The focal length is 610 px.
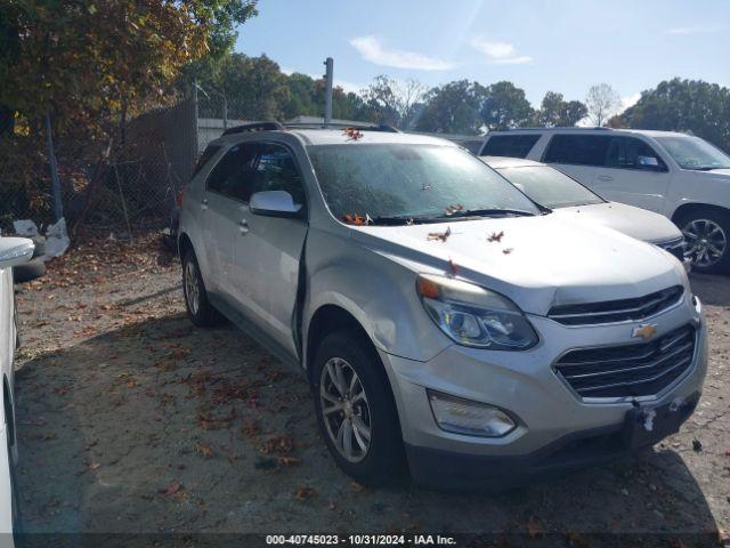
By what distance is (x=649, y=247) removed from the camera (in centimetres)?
351

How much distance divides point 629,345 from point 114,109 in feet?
29.1

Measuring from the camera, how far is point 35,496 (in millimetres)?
3146

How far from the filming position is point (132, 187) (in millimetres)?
10625

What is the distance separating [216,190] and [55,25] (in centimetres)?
440

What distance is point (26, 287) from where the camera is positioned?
7.51m

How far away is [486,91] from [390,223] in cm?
6252

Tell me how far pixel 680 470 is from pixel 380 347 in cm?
191

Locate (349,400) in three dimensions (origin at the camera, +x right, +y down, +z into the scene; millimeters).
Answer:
(-80, 658, 3166)

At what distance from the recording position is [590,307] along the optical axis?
2.69 m

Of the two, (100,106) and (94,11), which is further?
(100,106)

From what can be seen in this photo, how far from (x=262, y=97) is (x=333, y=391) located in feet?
151

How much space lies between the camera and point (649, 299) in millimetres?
2898

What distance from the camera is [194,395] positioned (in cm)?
435

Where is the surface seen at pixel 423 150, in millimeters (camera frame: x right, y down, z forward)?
(427, -900, 4410)

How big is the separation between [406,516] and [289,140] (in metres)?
2.58

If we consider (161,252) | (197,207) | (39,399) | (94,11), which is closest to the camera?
(39,399)

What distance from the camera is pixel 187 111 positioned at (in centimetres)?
1053

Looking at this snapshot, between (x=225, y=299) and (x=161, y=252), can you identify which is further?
(x=161, y=252)

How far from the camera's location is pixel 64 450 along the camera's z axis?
361 cm

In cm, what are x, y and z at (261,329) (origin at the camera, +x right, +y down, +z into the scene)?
(-73, 39, 428)

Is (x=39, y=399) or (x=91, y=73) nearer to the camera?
(x=39, y=399)

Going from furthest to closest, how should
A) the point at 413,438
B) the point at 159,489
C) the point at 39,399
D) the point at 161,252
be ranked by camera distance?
1. the point at 161,252
2. the point at 39,399
3. the point at 159,489
4. the point at 413,438
